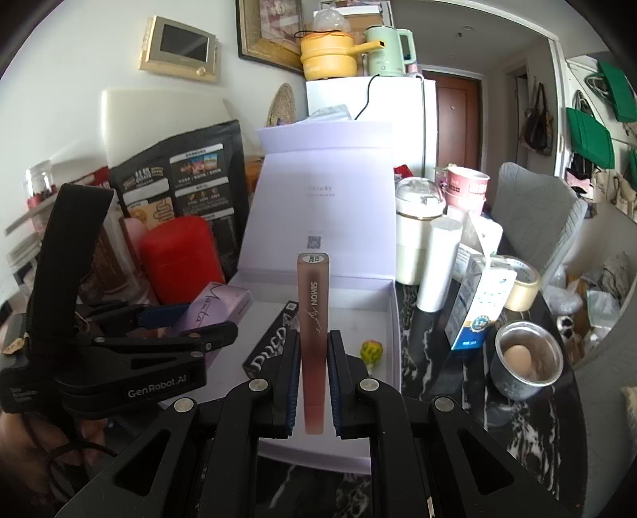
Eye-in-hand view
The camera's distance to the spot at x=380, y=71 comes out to 26 inches.
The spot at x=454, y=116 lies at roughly 102 inches from the camera.
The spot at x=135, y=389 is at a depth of 3 inches.
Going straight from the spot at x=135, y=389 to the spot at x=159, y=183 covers 13 inches.
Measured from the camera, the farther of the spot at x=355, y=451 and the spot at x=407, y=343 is the spot at x=407, y=343.
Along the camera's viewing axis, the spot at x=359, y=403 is 3 inches out.
